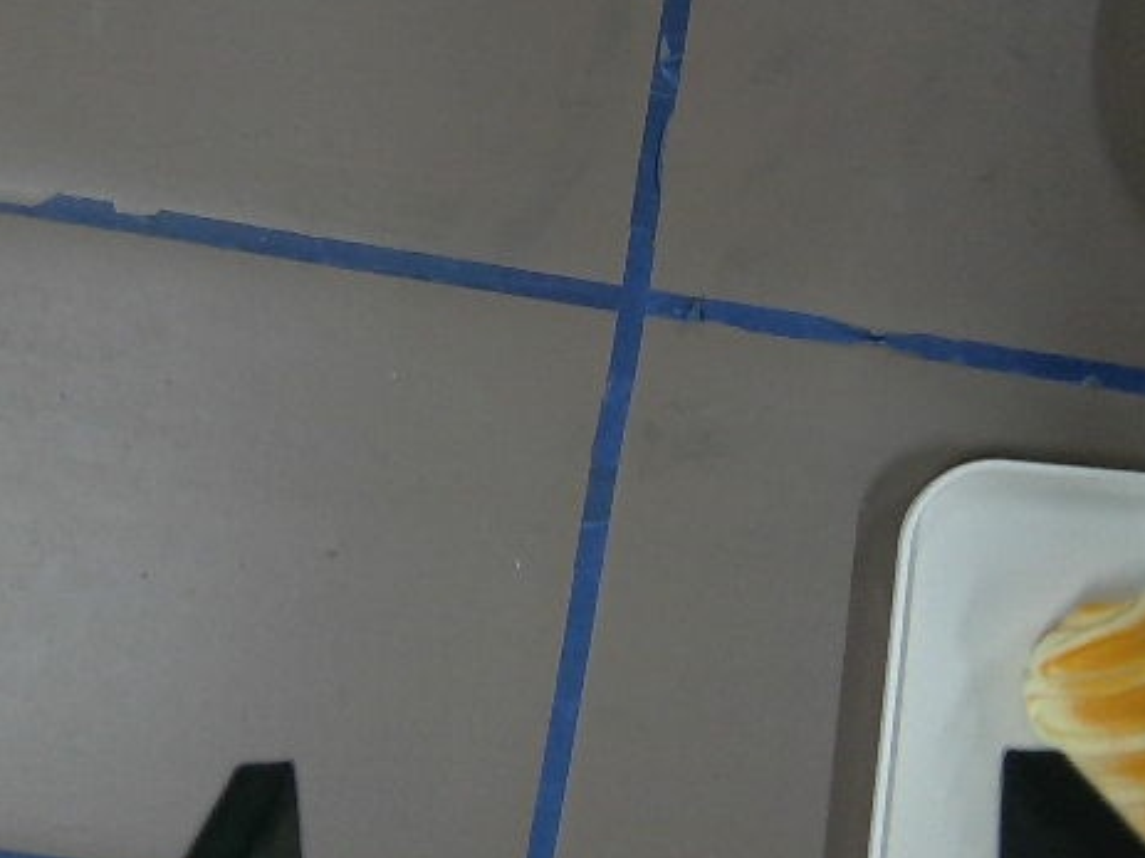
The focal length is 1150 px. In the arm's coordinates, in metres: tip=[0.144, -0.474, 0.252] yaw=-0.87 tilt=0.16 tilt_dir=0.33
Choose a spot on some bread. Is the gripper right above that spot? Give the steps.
Bread: pixel (1121, 693)
Going straight down, the gripper lands at: (551, 555)
Error right in the picture ≈ 0.193 m
Error up in the picture ≈ -0.049 m
Picture right, in the arm's axes = (cos(yaw), sin(yaw)) = (cos(-0.87), sin(-0.87)) = (0.645, -0.764)
Picture up, in the arm's axes = (-sin(yaw), cos(yaw)) = (0.764, 0.645)
Move = error right × picture right + error up × picture up = 0.193 × (0.645, -0.764) + (-0.049) × (0.764, 0.645) = (0.087, -0.179) m
Goal = tip + move = (0.144, -0.474) + (0.087, -0.179) = (0.231, -0.653) m
Length of the move = √(0.087² + (-0.179)²) = 0.199 m
Lined up (within 0.02 m)? 0.199 ≥ 0.02, so no
